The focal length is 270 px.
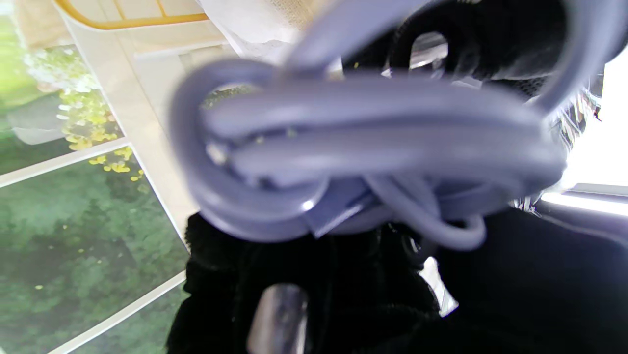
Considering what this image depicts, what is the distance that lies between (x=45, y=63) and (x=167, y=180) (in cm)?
19.6

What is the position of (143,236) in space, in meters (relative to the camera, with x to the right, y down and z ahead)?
(-0.255, 0.089, 0.383)

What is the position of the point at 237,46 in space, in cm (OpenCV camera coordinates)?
(-13.8, -21.2, 44.2)

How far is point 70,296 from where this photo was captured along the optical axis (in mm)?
337

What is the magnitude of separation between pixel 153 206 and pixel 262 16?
1.180 ft

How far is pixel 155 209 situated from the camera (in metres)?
0.391

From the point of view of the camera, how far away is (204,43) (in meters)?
0.417

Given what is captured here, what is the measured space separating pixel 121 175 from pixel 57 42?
0.584 feet

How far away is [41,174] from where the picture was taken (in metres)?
0.318

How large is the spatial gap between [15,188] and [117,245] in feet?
0.414

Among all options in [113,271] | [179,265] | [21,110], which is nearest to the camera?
[21,110]

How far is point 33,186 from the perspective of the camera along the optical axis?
1.030 ft

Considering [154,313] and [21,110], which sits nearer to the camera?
[21,110]

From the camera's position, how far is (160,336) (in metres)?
0.398

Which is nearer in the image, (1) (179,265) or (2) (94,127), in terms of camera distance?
(2) (94,127)

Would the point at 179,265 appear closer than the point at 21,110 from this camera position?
No

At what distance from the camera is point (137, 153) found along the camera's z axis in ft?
1.225

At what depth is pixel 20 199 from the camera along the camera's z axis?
30.8cm

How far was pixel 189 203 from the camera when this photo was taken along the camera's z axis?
418 millimetres

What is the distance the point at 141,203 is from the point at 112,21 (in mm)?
248

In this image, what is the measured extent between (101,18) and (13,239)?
0.292 metres

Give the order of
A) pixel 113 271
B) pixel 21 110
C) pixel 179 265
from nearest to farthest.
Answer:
pixel 21 110 < pixel 113 271 < pixel 179 265

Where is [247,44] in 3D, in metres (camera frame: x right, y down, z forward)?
(-0.123, -0.221, 0.452)
